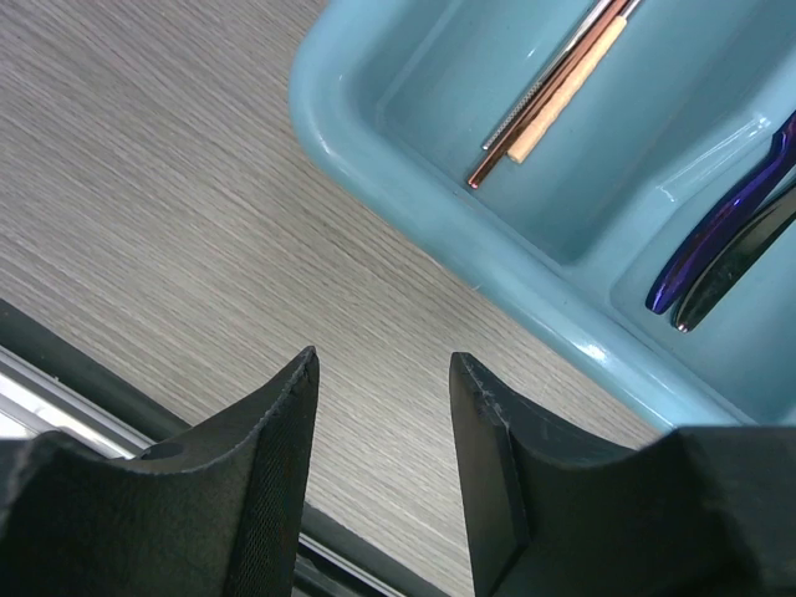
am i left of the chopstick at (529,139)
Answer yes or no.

yes

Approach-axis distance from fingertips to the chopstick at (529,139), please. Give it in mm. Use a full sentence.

Along the tool axis, the chopstick at (529,139) sits beyond the tool tip by 127 millimeters.

